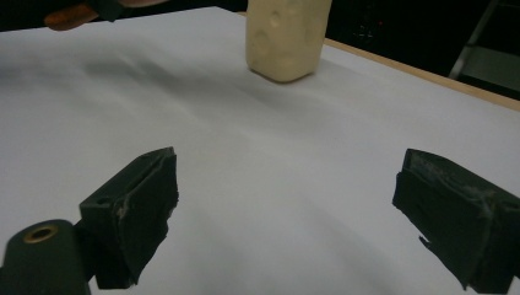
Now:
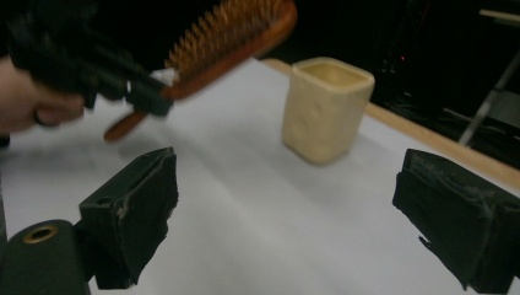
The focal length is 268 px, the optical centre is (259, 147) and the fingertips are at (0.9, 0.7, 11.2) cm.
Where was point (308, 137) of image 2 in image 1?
[270, 51]
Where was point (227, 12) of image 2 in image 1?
out of view
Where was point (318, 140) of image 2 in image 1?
[280, 53]
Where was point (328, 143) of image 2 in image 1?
[290, 55]
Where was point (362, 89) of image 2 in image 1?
out of view
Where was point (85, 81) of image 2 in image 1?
out of view
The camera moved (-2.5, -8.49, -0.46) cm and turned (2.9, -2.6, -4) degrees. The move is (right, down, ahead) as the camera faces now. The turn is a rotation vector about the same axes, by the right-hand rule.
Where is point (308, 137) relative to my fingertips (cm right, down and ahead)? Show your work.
Match in image 1: (270, 51)
Lens distortion: small
Without the rotation = (270, 51) rotated by (-2.9, 2.6, 4) degrees = (288, 67)
Disparity in y = 67 - 137 = -70 px
Pixels from centre = 67 - 147 = -80 px
Depth = (focal length · move down - pixels from centre · move ahead) / disparity = (268 · (-8.49) - (-80) · (-0.46)) / (-70) = (-2275.32 - 36.8) / (-70) = -2312.12 / (-70) = 33.0 cm
Right of the camera = (x - centre x) · depth / focal length = (308 - 259) · 33.0 / 268 = 6.0 cm
Down from the camera = (y - centre y) · depth / focal length = (137 - 147) · 33.0 / 268 = -1.2 cm
Offset = (right, down, depth) - fingertips = (6.0, -1.2, 33.0) - (0.9, 0.7, 11.2) = (5.1, -1.9, 21.8) cm
Is that point where the fingertips would close? no
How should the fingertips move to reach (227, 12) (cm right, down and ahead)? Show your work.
Match in image 1: out of view, so can't triangulate
Depth ≈ 21.4 cm
Right of the camera = (x - centre x) · depth / focal length = (227 - 259) · 21.4 / 268 = -2.6 cm
Down from the camera = (y - centre y) · depth / focal length = (12 - 147) · 21.4 / 268 = -10.8 cm
Offset = (right, down, depth) - fingertips = (-2.6, -10.8, 21.4) - (0.9, 0.7, 11.2) = (-3.5, -11.5, 10.2) cm
Is that point where the fingertips would close? no
